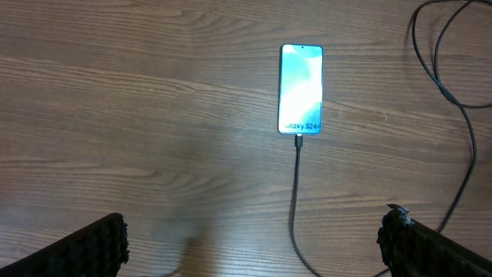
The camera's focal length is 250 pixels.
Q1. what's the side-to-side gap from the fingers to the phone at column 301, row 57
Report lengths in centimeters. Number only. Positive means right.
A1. 9.7

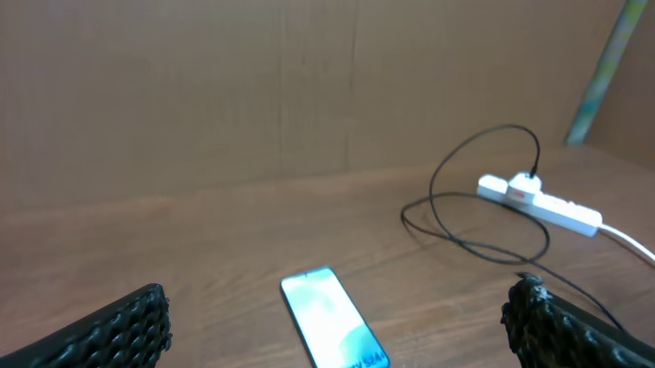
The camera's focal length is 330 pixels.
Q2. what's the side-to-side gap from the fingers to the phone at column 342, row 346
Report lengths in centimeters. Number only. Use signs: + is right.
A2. 1.6

